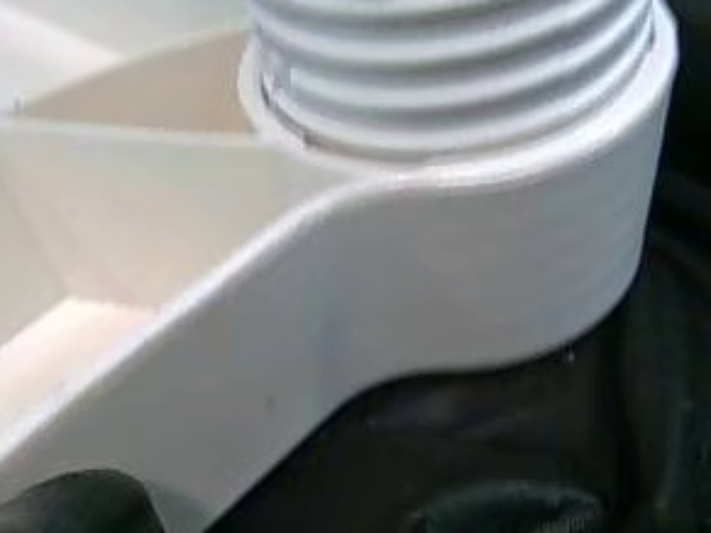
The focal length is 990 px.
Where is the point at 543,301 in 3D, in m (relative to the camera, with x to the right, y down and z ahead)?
(0.024, 0.005, 0.128)

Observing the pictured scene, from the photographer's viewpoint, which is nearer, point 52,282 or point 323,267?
point 323,267

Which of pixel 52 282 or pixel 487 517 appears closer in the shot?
pixel 487 517

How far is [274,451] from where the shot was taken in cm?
12.1

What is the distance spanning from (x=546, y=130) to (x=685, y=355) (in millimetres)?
44

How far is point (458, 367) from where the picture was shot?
0.446ft

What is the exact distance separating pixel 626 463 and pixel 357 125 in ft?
0.174

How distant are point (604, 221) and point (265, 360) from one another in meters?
0.044

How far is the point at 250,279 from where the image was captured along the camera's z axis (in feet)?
0.343

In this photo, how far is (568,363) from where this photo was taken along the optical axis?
137mm

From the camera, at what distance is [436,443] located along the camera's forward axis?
0.128 metres

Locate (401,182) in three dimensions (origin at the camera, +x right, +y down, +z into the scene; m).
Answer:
(0.005, -0.009, 0.107)

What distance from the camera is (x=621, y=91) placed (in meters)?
0.114

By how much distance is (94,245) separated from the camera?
5.89 inches

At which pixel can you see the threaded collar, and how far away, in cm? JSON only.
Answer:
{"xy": [450, 6], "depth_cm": 9.6}

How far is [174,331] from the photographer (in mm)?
100
